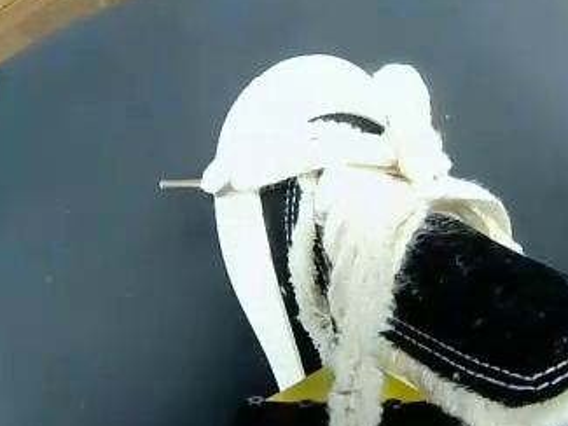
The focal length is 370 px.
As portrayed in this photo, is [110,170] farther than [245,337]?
Yes

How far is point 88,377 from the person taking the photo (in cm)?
19.2

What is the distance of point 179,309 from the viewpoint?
20.8cm

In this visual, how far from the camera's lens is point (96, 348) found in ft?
0.655

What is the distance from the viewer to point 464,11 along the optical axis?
0.316m

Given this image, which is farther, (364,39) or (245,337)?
(364,39)

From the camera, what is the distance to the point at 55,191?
24.7 centimetres

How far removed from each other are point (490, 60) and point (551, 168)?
0.121 metres

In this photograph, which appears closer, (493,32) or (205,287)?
(205,287)

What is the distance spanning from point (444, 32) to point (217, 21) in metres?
0.214

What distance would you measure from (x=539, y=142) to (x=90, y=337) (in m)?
0.359

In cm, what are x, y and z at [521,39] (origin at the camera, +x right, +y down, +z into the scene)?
(24.0, -19.2, 30.1)

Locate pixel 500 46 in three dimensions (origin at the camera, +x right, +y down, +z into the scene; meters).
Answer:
(0.205, -0.171, 0.293)

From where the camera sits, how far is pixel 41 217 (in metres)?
0.240

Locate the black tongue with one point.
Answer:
(497, 322)

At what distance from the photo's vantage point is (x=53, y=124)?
276 millimetres

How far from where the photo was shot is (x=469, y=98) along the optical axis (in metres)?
0.263

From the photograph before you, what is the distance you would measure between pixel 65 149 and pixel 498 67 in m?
0.383
